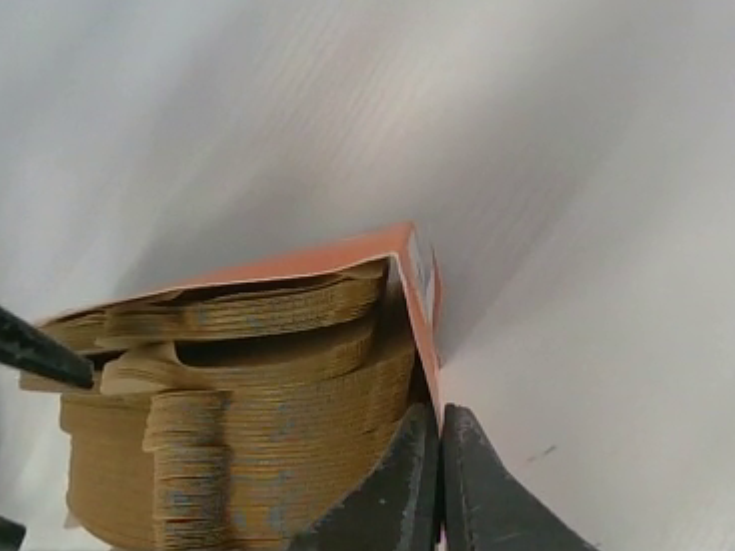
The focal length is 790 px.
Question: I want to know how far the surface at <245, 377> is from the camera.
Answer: 18.0 cm

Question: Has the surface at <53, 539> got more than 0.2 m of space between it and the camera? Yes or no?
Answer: yes

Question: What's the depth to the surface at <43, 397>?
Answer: 31.7 cm

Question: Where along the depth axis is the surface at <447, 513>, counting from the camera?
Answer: 10.1 cm

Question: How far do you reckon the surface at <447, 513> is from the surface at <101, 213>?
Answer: 26.1 cm

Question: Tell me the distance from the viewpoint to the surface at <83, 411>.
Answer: 20.4 cm

